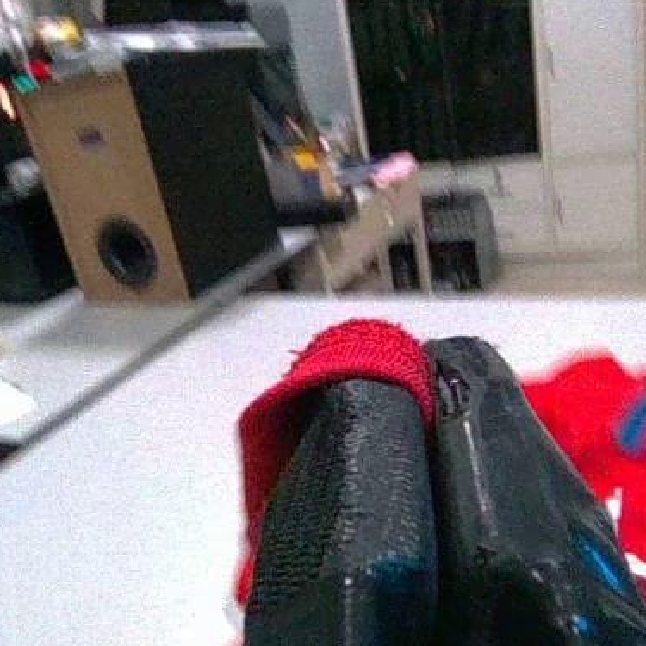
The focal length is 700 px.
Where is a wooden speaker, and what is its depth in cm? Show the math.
Location: (145, 150)
Edge pixels: (127, 60), (202, 290)
Size in pixels = √((202 − 127)² + (290 − 60)²) = 242 px
Physical size ≈ 32.5 cm
Depth = focal length × physical size / size in pixels = 700 × 32.5 / 242 = 94.0 cm
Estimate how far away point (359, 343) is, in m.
0.08
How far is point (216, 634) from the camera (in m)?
0.44
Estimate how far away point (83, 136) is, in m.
0.97
